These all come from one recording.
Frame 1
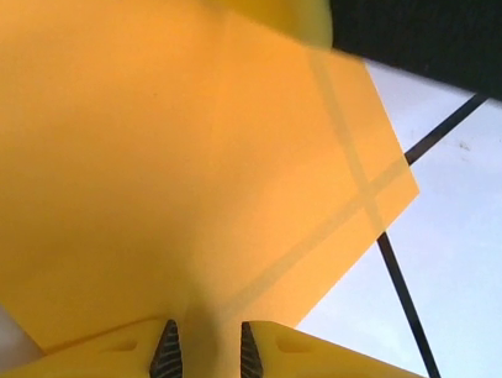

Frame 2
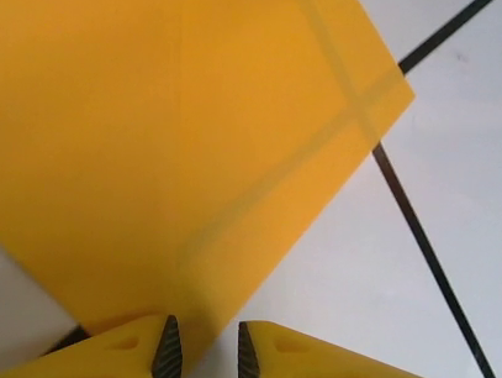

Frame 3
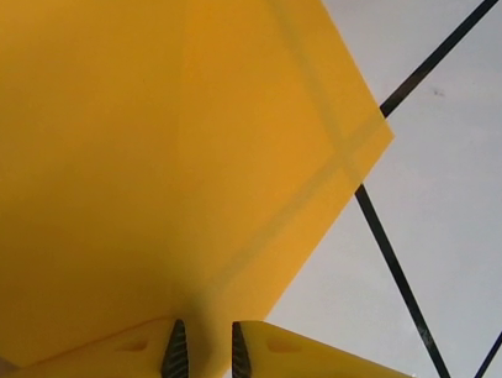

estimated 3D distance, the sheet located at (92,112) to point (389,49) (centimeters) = 8
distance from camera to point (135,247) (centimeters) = 9
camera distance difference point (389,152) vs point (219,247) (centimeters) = 3
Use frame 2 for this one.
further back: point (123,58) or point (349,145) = point (349,145)
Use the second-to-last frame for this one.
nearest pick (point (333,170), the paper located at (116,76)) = paper located at (116,76)
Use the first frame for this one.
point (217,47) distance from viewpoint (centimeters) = 10
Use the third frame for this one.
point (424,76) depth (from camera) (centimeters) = 14
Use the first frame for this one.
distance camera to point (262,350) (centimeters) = 8
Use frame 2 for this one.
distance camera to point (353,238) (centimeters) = 12
